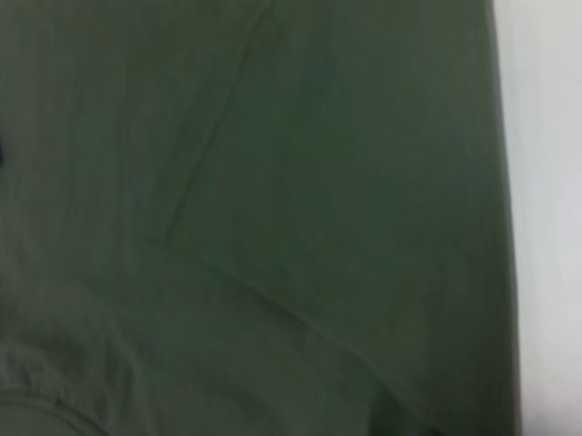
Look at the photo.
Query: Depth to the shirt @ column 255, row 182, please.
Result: 24.7 centimetres
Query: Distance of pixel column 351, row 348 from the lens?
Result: 21.4 centimetres
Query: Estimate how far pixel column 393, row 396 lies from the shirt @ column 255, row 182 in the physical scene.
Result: 10.7 centimetres
